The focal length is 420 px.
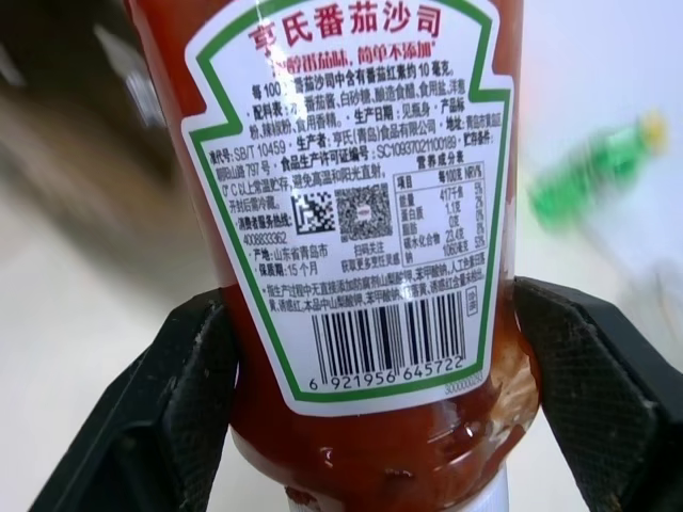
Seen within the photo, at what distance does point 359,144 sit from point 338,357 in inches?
1.31

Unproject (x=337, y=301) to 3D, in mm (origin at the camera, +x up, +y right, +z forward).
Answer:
(-7, 0, 66)

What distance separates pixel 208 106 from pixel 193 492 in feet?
0.197

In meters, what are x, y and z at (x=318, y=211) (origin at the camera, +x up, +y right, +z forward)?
(0.007, -0.003, 0.063)

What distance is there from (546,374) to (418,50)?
63 mm

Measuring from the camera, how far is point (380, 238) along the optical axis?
0.064m

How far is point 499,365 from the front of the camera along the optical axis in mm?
79

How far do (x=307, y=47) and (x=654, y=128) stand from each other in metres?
0.555

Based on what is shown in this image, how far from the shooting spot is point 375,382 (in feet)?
0.226

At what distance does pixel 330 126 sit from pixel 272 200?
0.014 meters

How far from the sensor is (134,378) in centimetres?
6.3

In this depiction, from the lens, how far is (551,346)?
0.080m

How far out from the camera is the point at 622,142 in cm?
48.8

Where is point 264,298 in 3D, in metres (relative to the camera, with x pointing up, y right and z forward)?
(-0.006, -0.012, 0.068)

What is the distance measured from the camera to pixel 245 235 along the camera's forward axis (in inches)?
2.59

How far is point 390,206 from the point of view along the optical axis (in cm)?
6.3

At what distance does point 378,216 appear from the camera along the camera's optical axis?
6.3 centimetres

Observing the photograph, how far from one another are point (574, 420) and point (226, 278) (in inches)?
2.57
